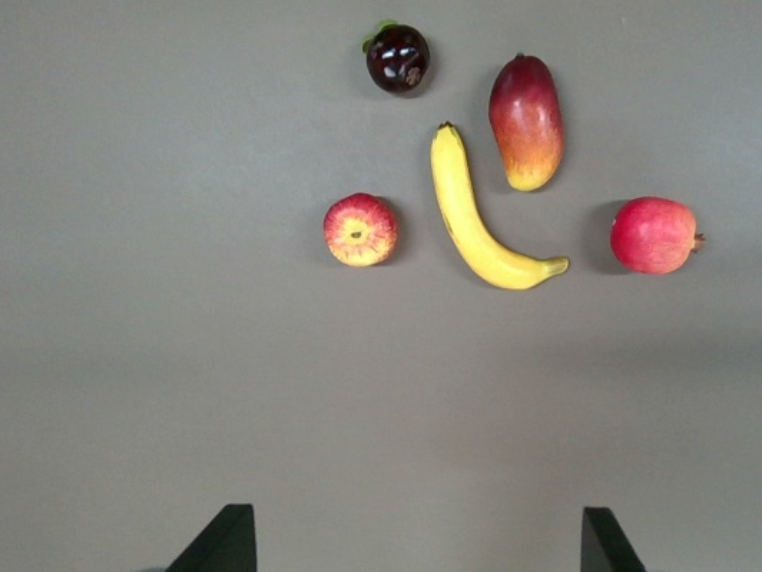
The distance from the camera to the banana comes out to 564 mm.
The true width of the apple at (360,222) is 71 mm.
